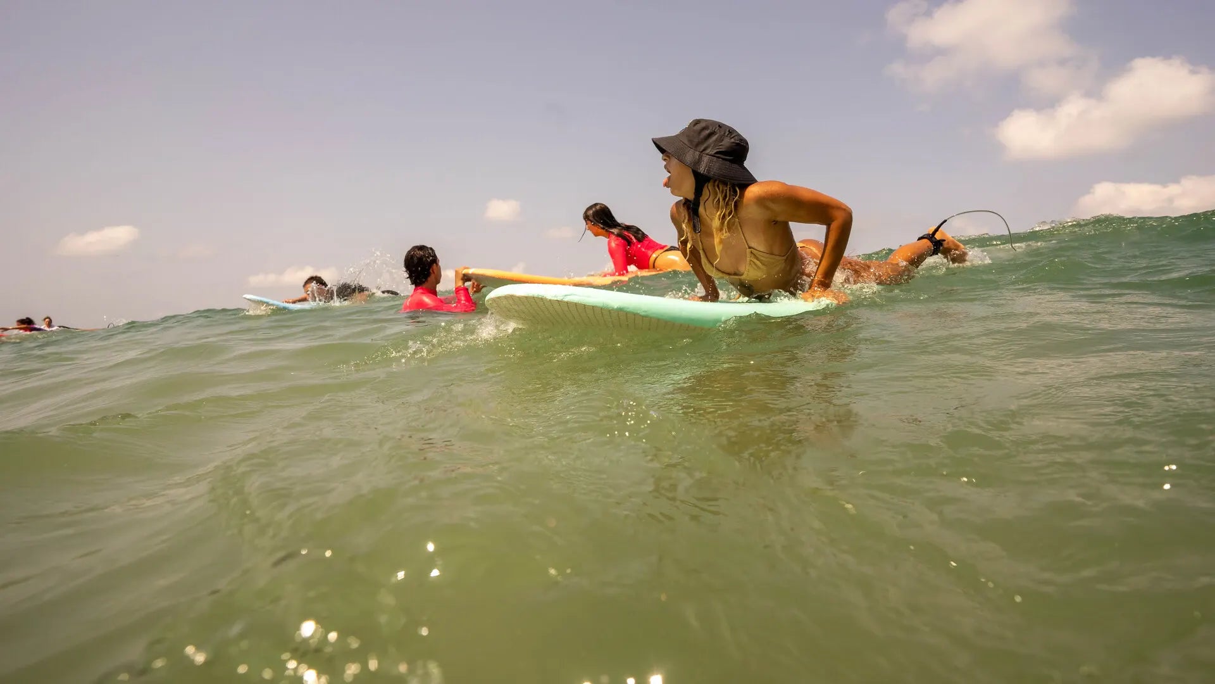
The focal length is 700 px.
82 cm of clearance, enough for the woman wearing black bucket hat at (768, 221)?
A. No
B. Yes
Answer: B
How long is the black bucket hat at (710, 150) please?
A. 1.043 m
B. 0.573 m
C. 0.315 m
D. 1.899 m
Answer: C
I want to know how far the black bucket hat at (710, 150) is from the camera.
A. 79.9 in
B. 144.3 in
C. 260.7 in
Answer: A
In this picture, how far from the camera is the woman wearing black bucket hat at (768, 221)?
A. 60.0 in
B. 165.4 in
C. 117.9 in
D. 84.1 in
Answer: D
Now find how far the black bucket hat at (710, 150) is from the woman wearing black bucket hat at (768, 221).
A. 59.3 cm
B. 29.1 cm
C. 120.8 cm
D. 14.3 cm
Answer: B
